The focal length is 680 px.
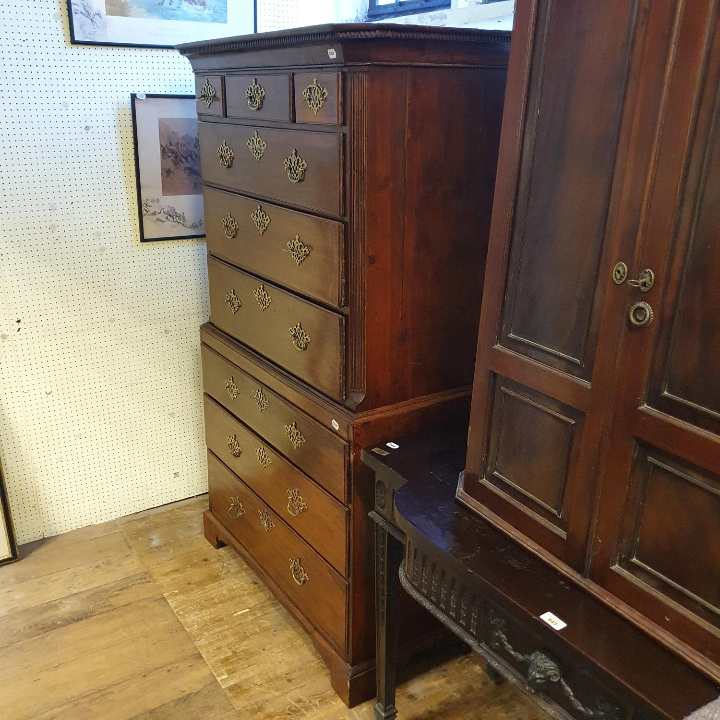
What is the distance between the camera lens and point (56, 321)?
2.50 metres

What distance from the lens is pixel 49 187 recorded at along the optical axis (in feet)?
7.73

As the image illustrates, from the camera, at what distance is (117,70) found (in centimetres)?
239

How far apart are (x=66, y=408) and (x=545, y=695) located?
6.81 ft

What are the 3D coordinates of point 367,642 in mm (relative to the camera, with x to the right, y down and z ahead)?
(21, 816, 1967)

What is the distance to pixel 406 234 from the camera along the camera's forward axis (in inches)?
65.5

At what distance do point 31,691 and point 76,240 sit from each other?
1.48 metres

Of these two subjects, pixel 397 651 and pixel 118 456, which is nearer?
pixel 397 651

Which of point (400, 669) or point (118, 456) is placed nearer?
point (400, 669)

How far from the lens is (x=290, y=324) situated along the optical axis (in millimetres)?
1933

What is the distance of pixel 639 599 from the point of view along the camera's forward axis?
1111mm

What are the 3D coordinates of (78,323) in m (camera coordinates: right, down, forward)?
(-1.05, -0.14, 2.54)

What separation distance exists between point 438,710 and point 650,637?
42.1 inches

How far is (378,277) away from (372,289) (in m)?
0.03

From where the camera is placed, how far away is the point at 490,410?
54.1 inches

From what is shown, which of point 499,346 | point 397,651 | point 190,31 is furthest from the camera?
point 190,31

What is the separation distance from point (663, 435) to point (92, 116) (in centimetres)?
217

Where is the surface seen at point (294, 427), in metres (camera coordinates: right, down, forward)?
(-0.19, 0.20, 1.98)

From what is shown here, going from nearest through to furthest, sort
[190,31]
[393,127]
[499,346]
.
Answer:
[499,346], [393,127], [190,31]

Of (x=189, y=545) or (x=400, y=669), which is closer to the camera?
(x=400, y=669)

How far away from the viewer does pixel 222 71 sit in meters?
2.01

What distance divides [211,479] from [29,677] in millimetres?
885

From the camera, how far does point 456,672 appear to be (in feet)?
6.91
